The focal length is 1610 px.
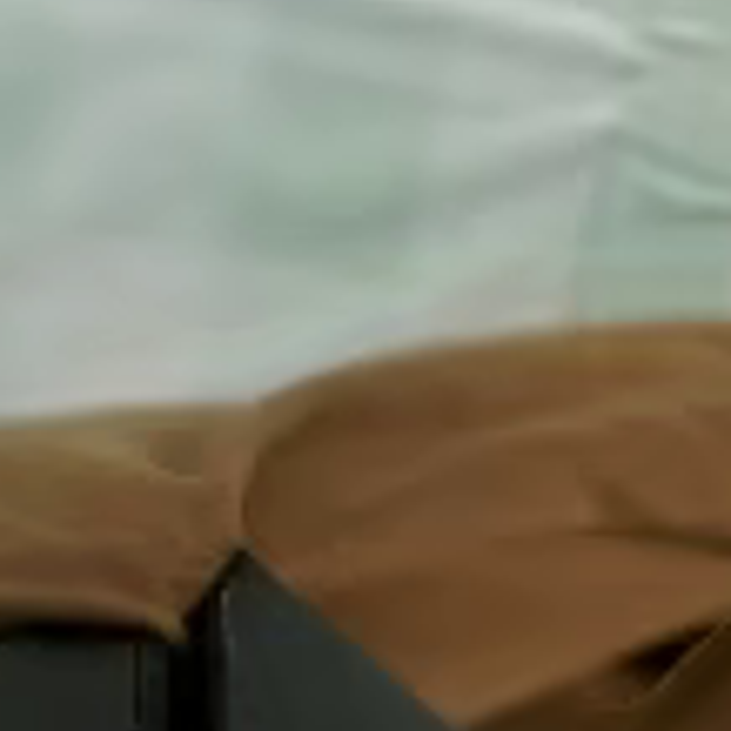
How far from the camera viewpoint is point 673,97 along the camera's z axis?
348 millimetres

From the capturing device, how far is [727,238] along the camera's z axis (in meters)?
0.36

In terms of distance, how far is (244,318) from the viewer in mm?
313

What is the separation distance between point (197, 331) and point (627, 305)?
3.84 inches

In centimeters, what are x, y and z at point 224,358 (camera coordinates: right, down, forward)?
(-2.7, -0.1, 31.2)

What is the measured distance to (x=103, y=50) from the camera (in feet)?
0.96

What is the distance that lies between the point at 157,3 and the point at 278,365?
74 mm

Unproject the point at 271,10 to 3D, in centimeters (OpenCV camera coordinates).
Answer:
(-1.8, -6.8, 30.6)

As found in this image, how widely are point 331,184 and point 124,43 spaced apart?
50mm

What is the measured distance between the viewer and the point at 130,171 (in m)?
0.30

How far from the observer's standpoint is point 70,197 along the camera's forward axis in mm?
295

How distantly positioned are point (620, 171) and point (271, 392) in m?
0.09

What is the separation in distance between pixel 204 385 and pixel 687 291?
0.368 feet

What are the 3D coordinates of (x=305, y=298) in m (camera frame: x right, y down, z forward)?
(-0.012, -0.013, 0.318)

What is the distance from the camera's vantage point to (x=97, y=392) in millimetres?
302

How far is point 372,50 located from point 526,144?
40 millimetres

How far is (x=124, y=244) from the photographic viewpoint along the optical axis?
300 millimetres

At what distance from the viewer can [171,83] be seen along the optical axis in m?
0.30
